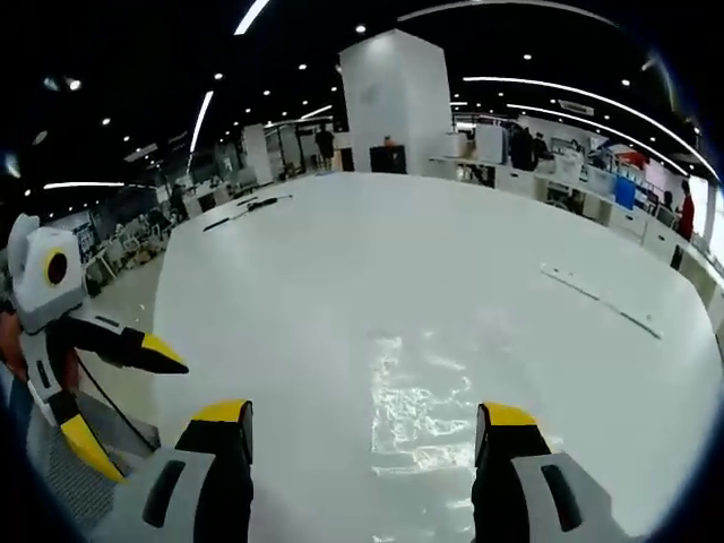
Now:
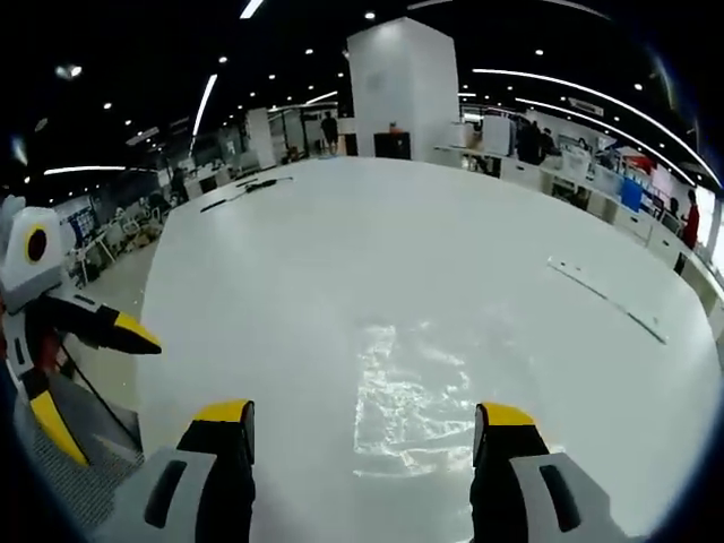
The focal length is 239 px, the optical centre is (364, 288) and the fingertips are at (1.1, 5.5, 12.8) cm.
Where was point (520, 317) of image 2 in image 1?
[516, 323]
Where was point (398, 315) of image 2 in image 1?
[403, 326]
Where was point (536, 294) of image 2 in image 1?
[530, 301]
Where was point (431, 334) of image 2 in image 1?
[433, 342]
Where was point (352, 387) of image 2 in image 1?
[364, 394]
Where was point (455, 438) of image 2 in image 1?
[460, 435]
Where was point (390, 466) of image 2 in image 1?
[403, 462]
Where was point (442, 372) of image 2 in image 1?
[446, 377]
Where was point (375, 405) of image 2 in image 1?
[386, 409]
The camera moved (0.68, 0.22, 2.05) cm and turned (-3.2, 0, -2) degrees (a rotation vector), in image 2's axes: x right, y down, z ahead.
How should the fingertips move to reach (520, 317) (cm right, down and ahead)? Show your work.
Match in image 1: (516, 323)
Lens distortion: too large to triangulate
Depth ≈ 23.1 cm
Right of the camera ≈ 18.1 cm
Down from the camera ≈ 3.3 cm
Offset = (right, down, depth) - fingertips = (18.1, 3.3, 23.1) - (1.1, 5.5, 12.8) = (17.0, -2.2, 10.3) cm
Between the fingers? no
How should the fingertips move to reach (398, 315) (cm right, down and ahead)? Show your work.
Match in image 1: (403, 326)
Lens distortion: small
With the camera's turn undone = (403, 326) rotated by (3.2, 0, 2) degrees = (402, 314)
Shift in x = 402 - 398 = 4 px, too small to triangulate
Depth ≈ 25.2 cm
Right of the camera = (x - centre x) · depth / focal length = (398 - 364) · 25.2 / 239 = 3.6 cm
Down from the camera = (y - centre y) · depth / focal length = (315 - 288) · 25.2 / 239 = 2.8 cm
Offset = (right, down, depth) - fingertips = (3.6, 2.8, 25.2) - (1.1, 5.5, 12.8) = (2.5, -2.7, 12.4) cm
Between the fingers? no
